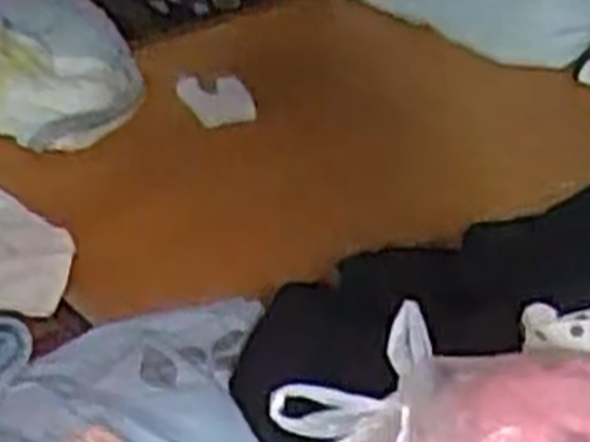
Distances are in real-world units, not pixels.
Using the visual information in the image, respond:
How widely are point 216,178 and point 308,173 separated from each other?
100 mm

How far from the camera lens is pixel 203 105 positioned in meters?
1.408

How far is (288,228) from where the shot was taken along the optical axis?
4.300 feet

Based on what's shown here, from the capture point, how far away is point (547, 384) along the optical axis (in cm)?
56.1

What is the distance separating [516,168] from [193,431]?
54.7 centimetres

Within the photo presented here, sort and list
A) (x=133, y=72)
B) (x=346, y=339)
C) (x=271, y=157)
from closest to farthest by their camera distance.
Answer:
(x=346, y=339)
(x=271, y=157)
(x=133, y=72)

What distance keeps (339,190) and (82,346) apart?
415 millimetres

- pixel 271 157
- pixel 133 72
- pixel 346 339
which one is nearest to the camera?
pixel 346 339

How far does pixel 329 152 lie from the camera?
1.313 meters

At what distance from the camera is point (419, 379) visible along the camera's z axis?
23.39 inches

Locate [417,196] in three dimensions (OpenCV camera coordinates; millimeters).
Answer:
(128, -25, 1283)

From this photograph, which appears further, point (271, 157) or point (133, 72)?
point (133, 72)

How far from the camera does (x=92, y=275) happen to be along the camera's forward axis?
1.309 m

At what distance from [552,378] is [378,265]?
15.61 inches

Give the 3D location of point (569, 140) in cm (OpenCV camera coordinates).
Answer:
(28.6, -8.5, 130.5)

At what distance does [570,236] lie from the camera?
0.928 m

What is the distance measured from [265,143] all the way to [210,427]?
0.499 m

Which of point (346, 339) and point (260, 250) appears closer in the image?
point (346, 339)

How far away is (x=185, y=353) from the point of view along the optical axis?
95.0cm

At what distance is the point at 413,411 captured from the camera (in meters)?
0.575

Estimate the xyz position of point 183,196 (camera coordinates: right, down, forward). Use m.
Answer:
(-0.123, -0.027, 1.312)

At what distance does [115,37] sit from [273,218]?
15.08 inches
